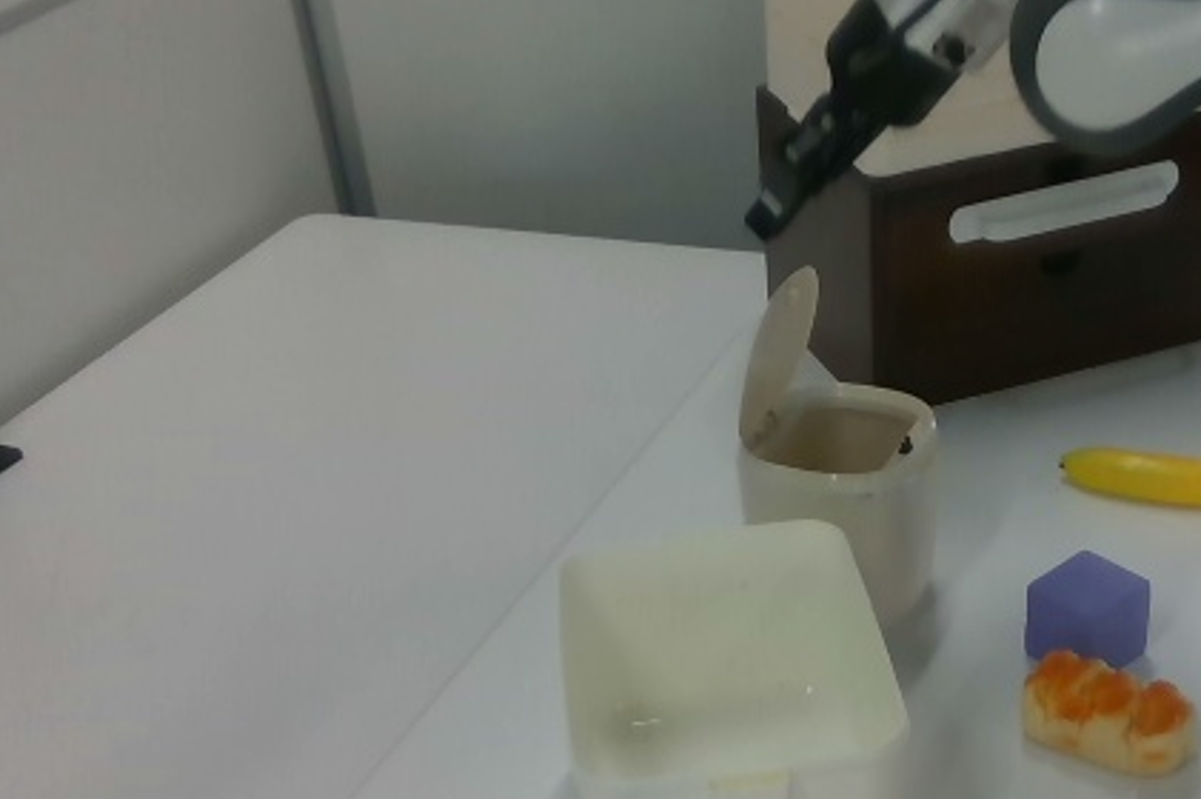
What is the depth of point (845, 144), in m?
1.059
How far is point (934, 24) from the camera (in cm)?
96.8
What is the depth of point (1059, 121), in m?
0.886
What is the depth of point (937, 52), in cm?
98.1
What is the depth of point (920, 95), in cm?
101.5
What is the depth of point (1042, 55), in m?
0.868
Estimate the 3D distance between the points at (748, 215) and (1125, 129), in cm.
31.0
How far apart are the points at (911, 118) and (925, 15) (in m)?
0.075
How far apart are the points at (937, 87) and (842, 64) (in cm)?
5.7
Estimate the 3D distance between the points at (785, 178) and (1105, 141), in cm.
23.0
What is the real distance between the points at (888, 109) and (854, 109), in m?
0.020
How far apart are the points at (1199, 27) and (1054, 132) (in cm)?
9.4
